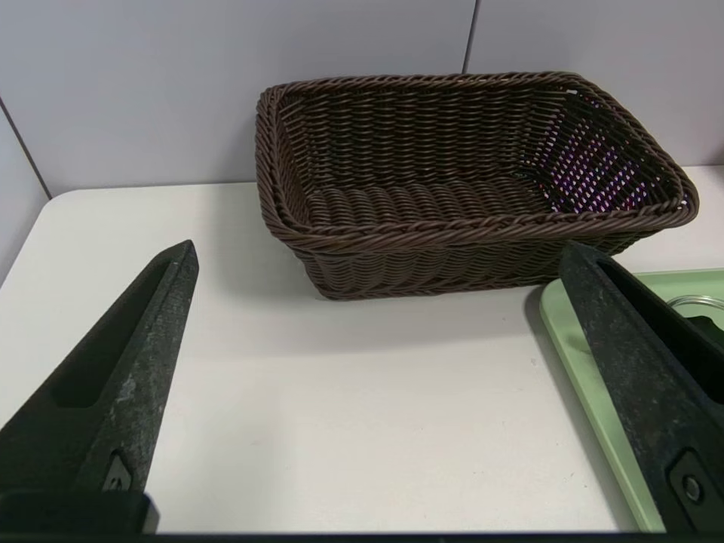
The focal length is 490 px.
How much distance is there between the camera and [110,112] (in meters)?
0.419

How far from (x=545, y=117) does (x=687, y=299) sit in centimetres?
20.8

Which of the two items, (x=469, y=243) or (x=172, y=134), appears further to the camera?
(x=172, y=134)

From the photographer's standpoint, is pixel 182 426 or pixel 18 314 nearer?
pixel 182 426

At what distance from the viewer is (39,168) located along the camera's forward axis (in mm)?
449

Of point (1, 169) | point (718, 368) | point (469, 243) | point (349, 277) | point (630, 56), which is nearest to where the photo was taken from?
point (718, 368)

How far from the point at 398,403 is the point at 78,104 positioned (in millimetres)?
369

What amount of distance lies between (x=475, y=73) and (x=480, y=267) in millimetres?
188

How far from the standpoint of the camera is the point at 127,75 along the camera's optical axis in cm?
39.8

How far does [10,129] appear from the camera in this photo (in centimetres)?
41.1

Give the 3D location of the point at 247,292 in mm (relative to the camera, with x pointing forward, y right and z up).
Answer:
(390, -93, -17)

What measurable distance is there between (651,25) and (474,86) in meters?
0.157

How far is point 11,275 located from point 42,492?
422 millimetres

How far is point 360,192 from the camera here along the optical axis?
1.527 feet

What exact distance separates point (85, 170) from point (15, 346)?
0.629 ft

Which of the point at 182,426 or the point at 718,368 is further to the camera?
the point at 182,426

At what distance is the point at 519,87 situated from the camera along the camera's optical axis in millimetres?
439

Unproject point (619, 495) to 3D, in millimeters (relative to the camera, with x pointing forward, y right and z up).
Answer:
(297, 153, -133)

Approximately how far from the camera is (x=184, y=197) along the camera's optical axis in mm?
472

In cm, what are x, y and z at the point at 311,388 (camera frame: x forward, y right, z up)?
(33.4, -3.5, -8.1)

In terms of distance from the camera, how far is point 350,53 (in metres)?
0.410

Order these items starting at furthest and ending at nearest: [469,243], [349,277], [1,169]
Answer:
[1,169] → [349,277] → [469,243]

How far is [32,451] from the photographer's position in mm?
63
